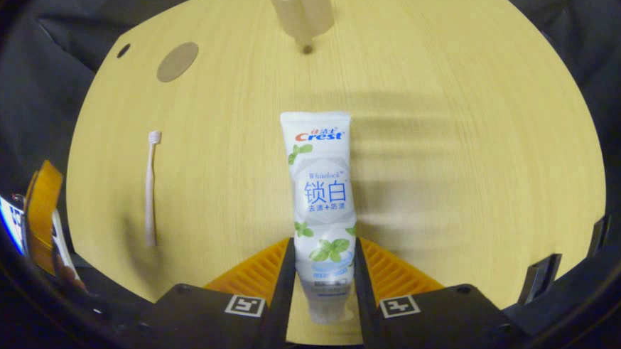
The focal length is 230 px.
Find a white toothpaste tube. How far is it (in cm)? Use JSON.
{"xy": [318, 180], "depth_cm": 11.6}
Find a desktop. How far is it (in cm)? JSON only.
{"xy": [472, 131], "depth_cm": 22.6}
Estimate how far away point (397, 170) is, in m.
0.22
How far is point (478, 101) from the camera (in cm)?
23.6
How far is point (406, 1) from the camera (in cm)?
31.4
